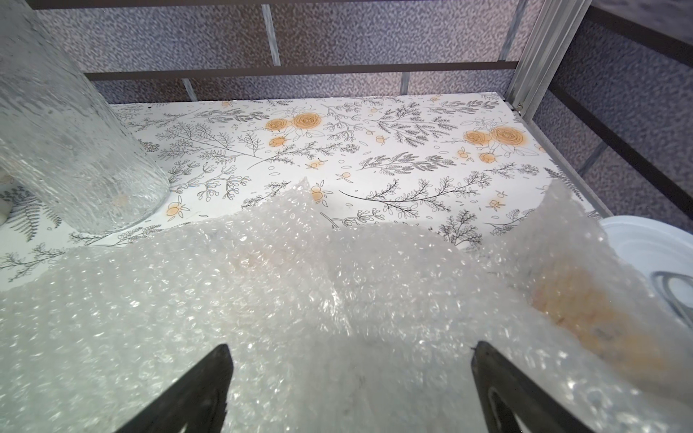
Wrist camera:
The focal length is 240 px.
distance camera to the surface at <430, 207>: 23.3 centimeters
viewer distance to the bubble wrap at pixel <262, 292>: 18.1 centimeters
nearer to lens (the surface at <471, 252> / the surface at <574, 116>): the surface at <471, 252>
